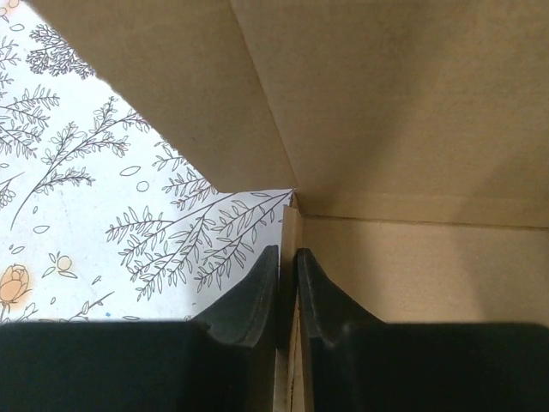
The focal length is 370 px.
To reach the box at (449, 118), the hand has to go right.
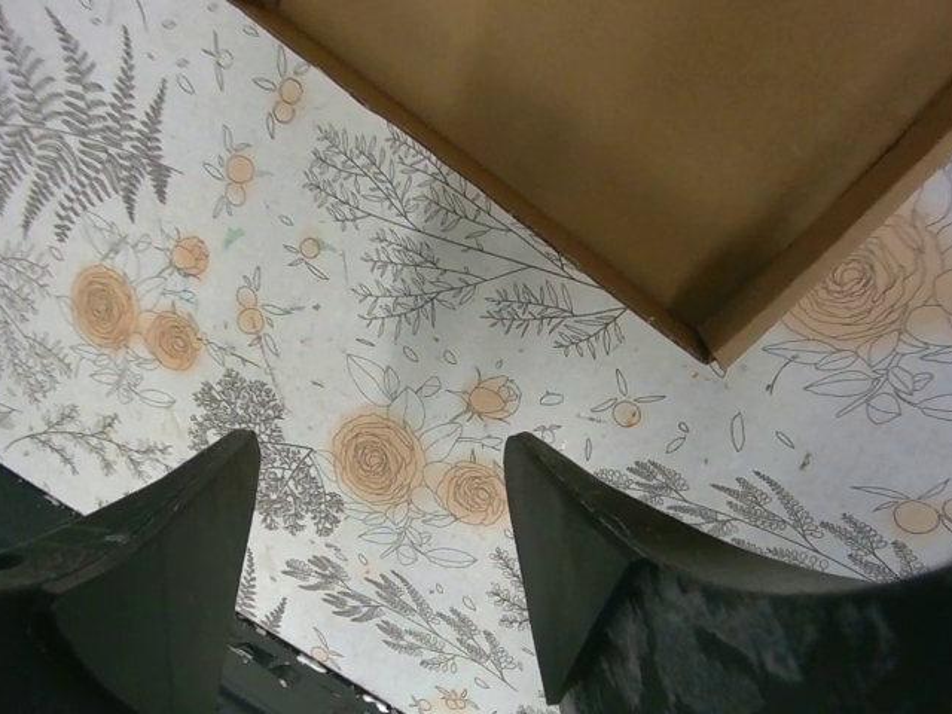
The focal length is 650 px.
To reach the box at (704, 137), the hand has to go right.
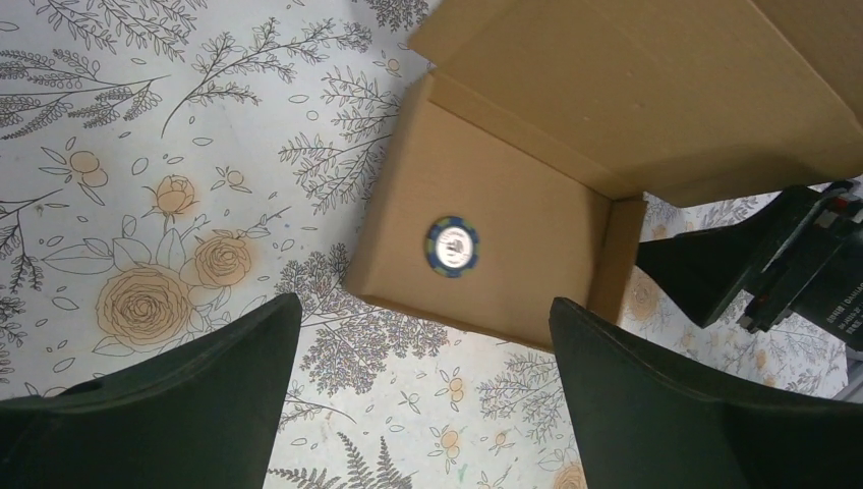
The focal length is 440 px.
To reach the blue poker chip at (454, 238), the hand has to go right.
